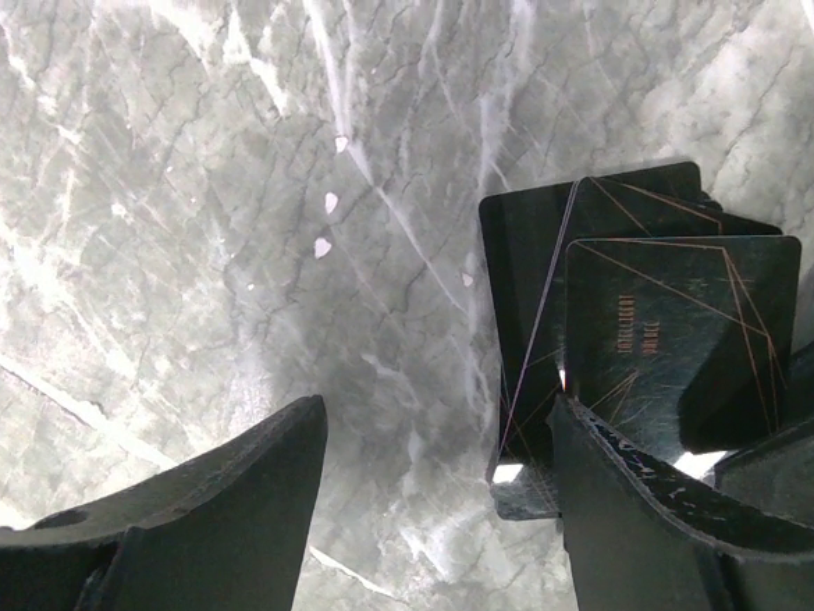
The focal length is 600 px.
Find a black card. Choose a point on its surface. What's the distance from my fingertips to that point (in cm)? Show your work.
Where the fingertips would meet: at (437, 408), depth ~ 14.9 cm
Black card: at (678, 302), depth ~ 14.5 cm
Forward = object depth - fingertip depth = 14.5 - 14.9 = -0.4 cm
Right of the fingertips ~ 5.8 cm
Down from the fingertips ~ -2.6 cm
Total distance = sqrt(forward**2 + right**2 + down**2) = sqrt((-0.4)**2 + 5.8**2 + (-2.6)**2) = 6.4 cm
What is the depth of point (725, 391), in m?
0.150
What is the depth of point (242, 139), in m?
0.135
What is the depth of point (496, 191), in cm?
14.2
